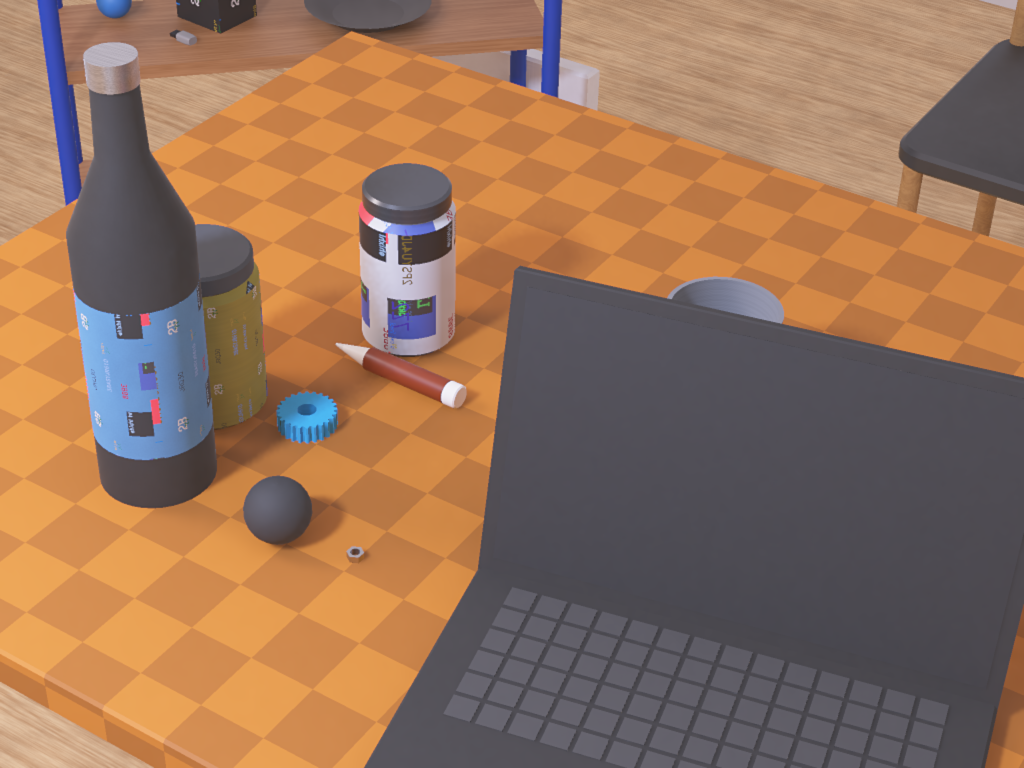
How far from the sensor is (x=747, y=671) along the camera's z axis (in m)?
1.080

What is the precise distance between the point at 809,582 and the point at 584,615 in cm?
13.5

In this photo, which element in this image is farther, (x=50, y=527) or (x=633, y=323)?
(x=50, y=527)

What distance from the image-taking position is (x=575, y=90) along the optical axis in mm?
2492

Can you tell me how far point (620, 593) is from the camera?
1.120 m

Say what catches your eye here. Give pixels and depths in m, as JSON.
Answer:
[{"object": "laptop", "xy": [727, 550], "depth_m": 1.087}, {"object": "ball", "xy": [277, 510], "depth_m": 1.149}]

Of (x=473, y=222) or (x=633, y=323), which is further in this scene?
(x=473, y=222)

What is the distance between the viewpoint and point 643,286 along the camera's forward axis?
1419 millimetres

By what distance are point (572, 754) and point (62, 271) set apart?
0.611 meters

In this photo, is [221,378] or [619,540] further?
[221,378]

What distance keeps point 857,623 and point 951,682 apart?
6.2 centimetres

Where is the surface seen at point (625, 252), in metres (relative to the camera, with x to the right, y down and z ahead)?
(0.088, -0.102, 1.456)

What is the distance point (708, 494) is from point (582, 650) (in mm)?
117

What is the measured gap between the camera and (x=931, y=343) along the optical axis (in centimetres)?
136.8

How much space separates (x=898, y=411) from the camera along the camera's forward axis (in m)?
1.026

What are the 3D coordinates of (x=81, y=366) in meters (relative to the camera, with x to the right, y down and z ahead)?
(-0.303, -0.012, 1.322)

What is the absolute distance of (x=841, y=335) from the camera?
137.3 cm

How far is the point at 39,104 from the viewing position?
3.509 metres
